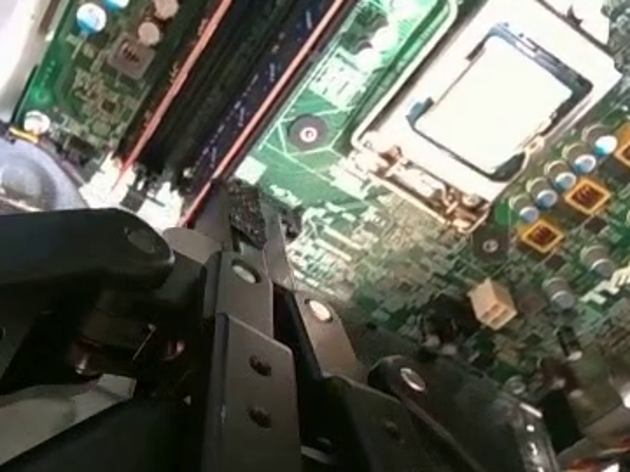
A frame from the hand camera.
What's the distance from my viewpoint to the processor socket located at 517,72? 192 mm
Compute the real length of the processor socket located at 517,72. 68 mm
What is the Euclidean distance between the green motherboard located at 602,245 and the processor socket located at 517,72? 76 mm
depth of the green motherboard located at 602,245 229 mm
